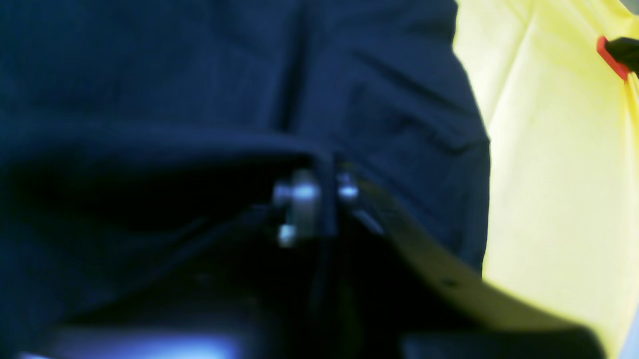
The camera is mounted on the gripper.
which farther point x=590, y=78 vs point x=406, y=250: point x=590, y=78
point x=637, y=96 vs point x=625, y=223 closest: point x=625, y=223
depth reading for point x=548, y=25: 0.280 meters
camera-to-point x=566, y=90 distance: 0.269 meters
